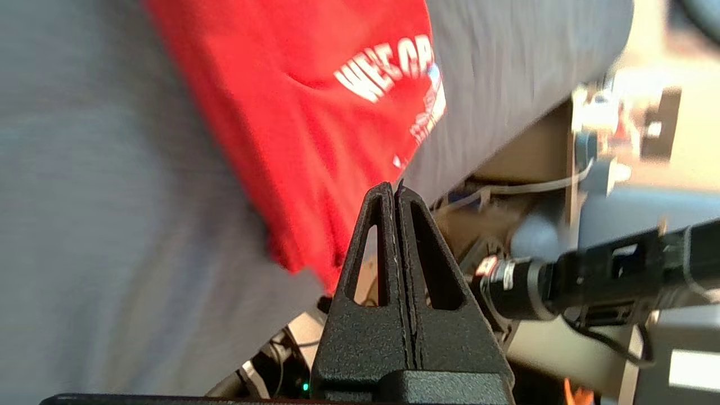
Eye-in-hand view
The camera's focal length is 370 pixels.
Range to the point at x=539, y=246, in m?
Roughly 1.14 metres.

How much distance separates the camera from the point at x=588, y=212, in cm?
Roughly 124 centimetres.

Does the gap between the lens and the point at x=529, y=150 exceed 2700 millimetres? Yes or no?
No.

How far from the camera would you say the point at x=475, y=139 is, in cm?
Roughly 41 centimetres.

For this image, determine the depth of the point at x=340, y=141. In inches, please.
Roughly 9 inches.

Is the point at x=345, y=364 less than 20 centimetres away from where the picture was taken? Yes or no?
Yes.

